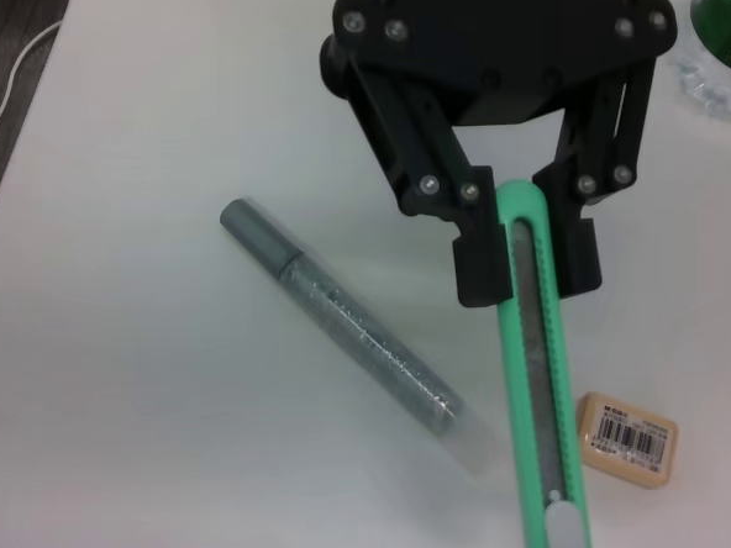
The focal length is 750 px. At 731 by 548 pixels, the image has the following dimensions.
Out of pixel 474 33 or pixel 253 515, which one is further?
pixel 253 515

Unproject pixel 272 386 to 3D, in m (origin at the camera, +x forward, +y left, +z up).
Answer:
(0.256, 0.032, -0.039)

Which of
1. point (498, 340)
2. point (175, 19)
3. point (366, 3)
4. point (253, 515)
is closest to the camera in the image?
point (366, 3)

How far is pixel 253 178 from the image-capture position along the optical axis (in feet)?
0.95

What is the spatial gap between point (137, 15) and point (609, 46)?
221 mm

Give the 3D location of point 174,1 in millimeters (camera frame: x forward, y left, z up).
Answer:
(321, 81, 116)

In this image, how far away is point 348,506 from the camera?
24.2 centimetres

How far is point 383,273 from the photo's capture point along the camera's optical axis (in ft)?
0.91

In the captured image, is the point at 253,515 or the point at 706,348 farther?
the point at 706,348

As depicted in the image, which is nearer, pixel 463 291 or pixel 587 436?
pixel 463 291

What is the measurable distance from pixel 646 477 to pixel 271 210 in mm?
161

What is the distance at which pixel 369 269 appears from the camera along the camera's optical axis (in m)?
0.28

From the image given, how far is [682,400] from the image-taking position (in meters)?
0.27

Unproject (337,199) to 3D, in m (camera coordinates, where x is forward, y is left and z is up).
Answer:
(0.289, 0.011, 0.029)

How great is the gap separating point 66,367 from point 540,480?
0.17m

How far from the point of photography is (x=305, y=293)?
0.26 metres

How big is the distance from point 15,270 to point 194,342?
0.07m

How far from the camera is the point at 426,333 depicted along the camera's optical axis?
0.27 metres

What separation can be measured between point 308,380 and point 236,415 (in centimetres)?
2.7

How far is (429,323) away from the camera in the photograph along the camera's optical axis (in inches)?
10.68

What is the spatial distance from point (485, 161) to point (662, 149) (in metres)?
0.08

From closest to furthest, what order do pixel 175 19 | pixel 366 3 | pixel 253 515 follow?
pixel 366 3
pixel 253 515
pixel 175 19

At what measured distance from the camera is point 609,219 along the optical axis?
0.30 meters
